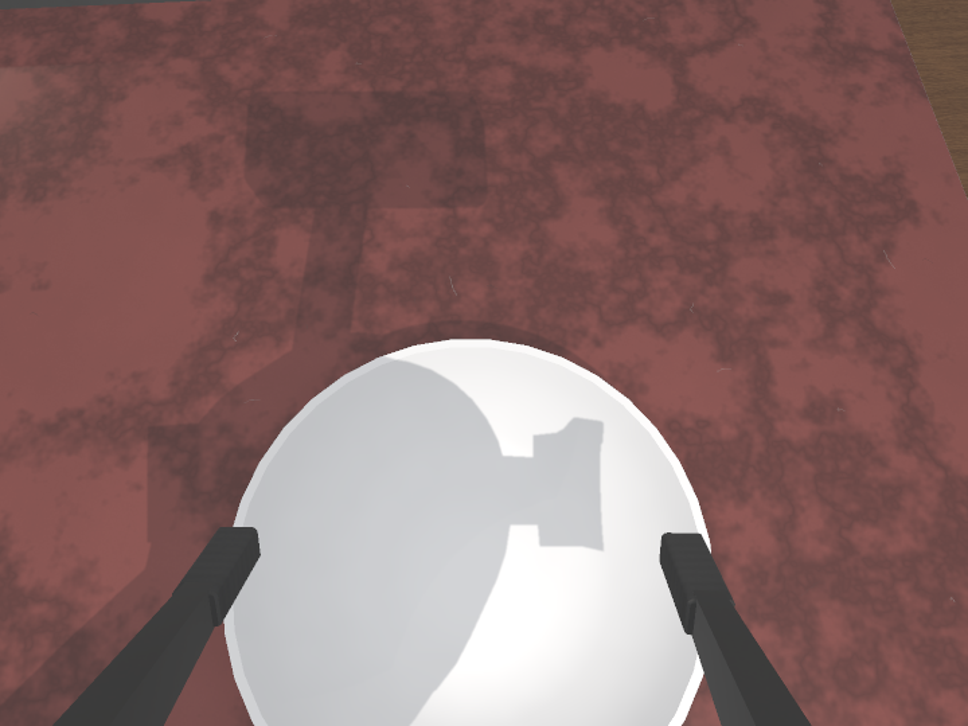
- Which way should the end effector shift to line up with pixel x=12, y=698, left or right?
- Left.
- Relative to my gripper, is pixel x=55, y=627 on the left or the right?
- Left.
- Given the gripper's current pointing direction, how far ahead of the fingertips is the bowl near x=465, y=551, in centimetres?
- 8.0 centimetres.
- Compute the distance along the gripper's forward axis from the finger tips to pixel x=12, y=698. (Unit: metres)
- 0.046 metres.
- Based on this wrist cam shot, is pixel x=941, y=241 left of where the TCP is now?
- No.
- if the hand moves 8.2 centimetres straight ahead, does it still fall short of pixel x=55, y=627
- No.
